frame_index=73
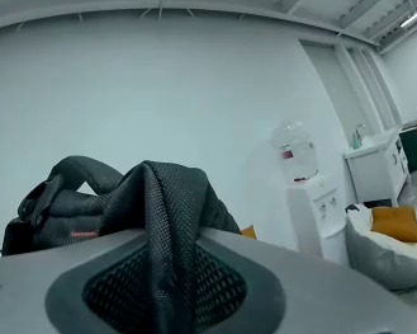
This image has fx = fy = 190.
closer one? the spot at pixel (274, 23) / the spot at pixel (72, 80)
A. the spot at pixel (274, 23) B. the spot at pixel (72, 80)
B.

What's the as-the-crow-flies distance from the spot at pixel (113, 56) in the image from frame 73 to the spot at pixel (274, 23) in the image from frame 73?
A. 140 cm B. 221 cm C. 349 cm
B.

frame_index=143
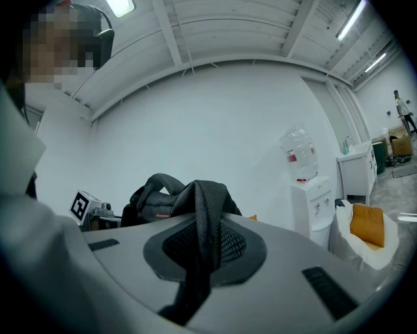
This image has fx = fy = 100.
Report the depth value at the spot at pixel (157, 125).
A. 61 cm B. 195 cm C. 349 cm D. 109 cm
D.

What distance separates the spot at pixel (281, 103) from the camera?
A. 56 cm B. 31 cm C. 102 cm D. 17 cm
C.

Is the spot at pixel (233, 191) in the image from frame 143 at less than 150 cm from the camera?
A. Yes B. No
A.

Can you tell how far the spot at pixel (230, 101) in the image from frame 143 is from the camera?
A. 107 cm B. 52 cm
A.

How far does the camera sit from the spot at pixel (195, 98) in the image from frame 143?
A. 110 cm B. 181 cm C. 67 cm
A.

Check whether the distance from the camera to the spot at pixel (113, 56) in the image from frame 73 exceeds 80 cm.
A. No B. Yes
B.

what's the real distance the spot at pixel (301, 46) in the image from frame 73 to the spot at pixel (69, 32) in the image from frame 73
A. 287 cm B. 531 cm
A.

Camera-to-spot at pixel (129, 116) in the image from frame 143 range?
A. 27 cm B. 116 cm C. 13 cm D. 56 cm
B.

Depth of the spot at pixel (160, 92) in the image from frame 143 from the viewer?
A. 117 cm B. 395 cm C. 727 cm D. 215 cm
A.

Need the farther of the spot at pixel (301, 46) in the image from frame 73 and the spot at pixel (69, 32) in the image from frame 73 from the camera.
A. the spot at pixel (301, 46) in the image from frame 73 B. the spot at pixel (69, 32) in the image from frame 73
A.

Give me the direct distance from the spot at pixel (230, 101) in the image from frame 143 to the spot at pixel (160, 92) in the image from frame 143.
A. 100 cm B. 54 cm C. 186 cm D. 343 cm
A.

